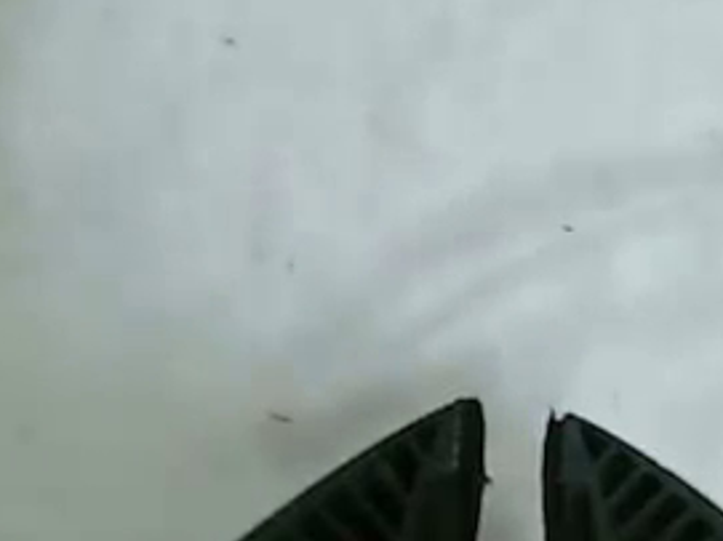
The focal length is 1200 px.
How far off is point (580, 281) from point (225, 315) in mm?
44

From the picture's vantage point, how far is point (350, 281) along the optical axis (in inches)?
5.89

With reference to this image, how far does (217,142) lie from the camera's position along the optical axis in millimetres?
156

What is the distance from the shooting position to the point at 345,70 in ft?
0.505

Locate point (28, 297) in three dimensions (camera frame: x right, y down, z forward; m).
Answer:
(-0.041, 0.004, 0.162)

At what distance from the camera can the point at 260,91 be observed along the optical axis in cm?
15.6

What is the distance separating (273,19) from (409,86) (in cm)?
1.9

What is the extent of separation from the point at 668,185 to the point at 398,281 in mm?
35

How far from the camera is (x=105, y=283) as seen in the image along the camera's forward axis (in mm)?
160

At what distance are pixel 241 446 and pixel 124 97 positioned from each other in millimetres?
47

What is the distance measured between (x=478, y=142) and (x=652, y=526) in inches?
2.18

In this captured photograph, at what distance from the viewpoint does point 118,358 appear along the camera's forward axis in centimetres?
15.6

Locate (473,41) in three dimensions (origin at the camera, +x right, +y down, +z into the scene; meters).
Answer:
(0.014, -0.029, 0.151)

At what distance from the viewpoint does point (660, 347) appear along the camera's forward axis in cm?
14.0

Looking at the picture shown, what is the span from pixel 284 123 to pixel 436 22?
0.023 meters

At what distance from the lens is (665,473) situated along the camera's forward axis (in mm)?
121

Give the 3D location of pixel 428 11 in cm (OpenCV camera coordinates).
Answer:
(0.8, -3.2, 15.3)

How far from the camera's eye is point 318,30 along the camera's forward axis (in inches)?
6.12
